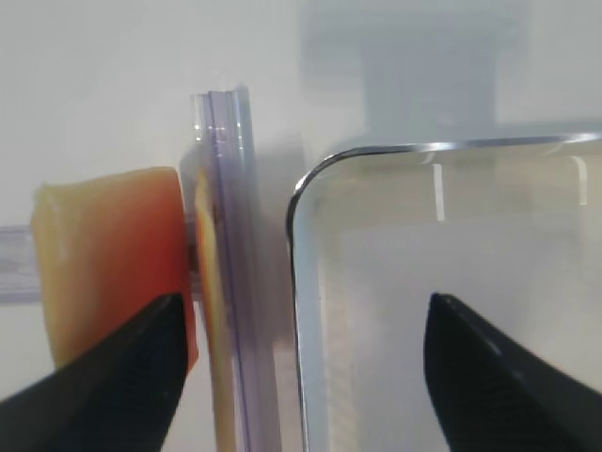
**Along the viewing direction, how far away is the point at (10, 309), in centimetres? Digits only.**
21.0

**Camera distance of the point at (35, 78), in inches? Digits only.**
7.4

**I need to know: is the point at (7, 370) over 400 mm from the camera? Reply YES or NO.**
NO.

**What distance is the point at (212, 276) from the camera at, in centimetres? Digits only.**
14.8

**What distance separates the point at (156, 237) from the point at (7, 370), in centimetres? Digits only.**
13.0

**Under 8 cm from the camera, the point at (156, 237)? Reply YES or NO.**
NO.

